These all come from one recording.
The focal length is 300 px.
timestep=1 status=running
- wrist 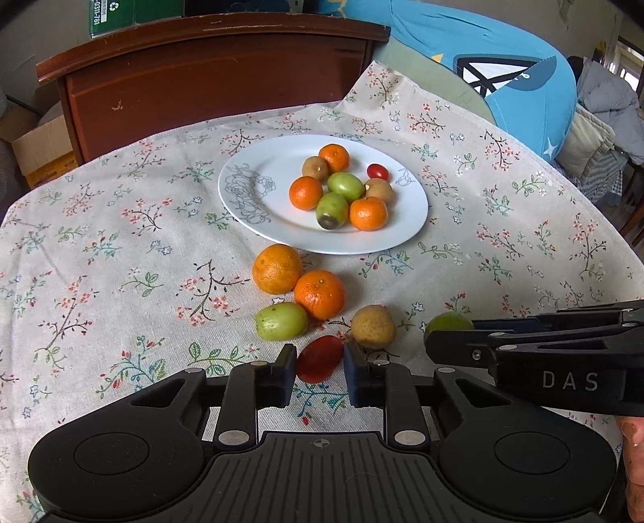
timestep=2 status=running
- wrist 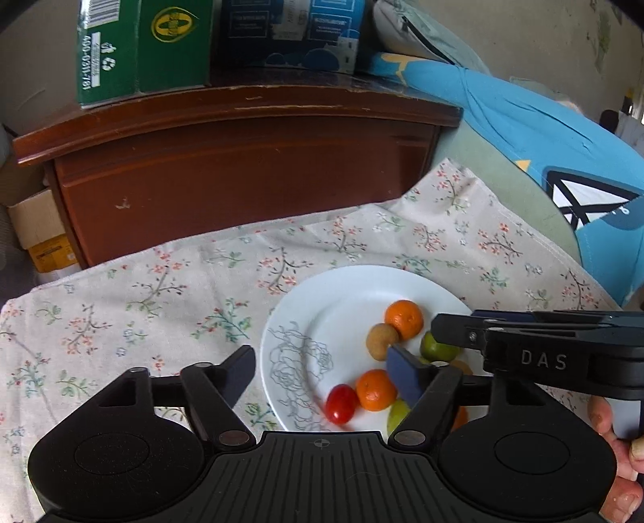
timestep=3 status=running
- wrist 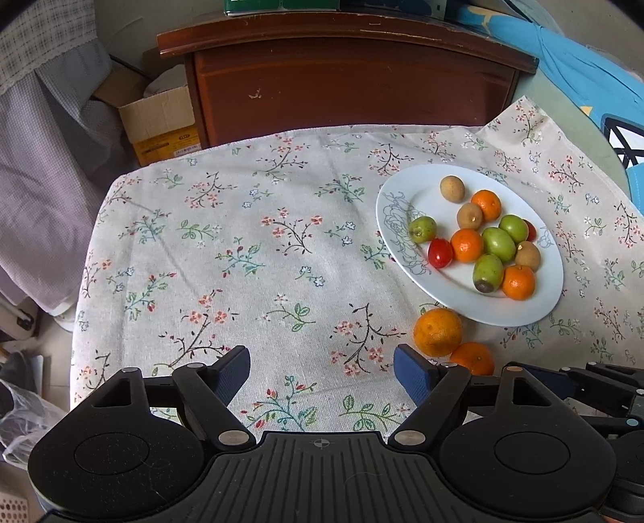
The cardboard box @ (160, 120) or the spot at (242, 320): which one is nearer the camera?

The spot at (242, 320)

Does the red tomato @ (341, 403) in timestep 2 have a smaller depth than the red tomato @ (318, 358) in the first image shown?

No

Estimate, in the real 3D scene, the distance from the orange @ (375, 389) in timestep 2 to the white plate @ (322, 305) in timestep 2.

95 mm

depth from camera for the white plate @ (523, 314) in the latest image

207 mm

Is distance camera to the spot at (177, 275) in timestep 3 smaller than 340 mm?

Yes

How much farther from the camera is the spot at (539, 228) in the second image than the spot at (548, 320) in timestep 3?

53 mm

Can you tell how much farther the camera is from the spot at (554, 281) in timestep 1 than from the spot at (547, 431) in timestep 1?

205 mm

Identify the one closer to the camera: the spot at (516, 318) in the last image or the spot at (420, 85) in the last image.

The spot at (516, 318) in the last image

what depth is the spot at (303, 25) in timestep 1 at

290 mm

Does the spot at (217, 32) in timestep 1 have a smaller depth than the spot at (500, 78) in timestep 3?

Yes

